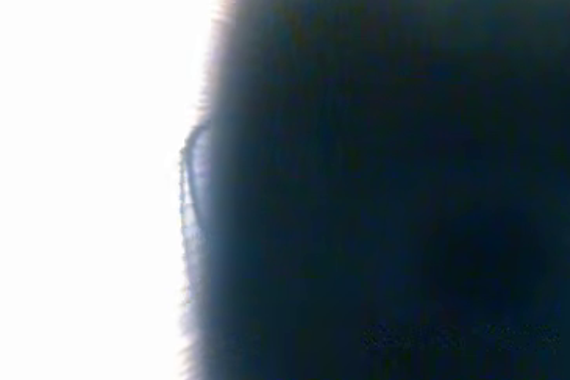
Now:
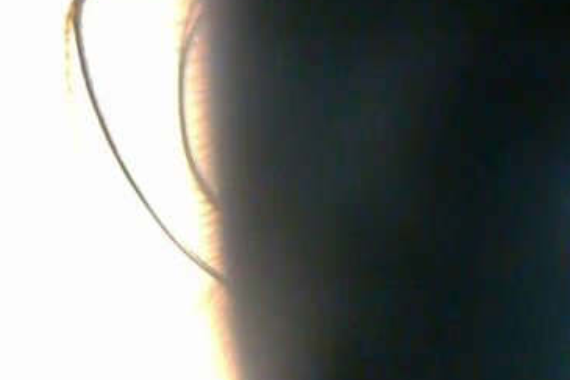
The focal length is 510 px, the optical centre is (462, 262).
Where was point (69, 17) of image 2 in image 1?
[186, 153]
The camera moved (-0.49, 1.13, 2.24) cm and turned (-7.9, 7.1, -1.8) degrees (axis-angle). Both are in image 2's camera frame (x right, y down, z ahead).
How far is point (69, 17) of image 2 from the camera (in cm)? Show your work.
In image 1: (186, 153)
Lens distortion: too large to triangulate
Depth by eye: about 28.0 cm
